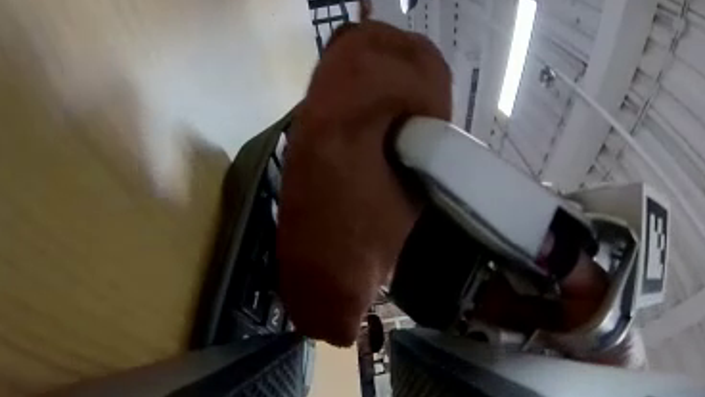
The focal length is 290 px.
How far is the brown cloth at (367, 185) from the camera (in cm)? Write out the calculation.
Actual size ≈ 5.5 cm
Endpoints: (287, 160), (418, 202)
Apparent size = sqrt((418 - 287)^2 + (202 - 160)^2) = 138 px
Depth = focal length * actual size / apparent size = 290 * 5.5 / 138 = 11.6 cm
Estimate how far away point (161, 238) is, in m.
0.084
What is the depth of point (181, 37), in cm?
10.6
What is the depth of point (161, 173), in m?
0.089
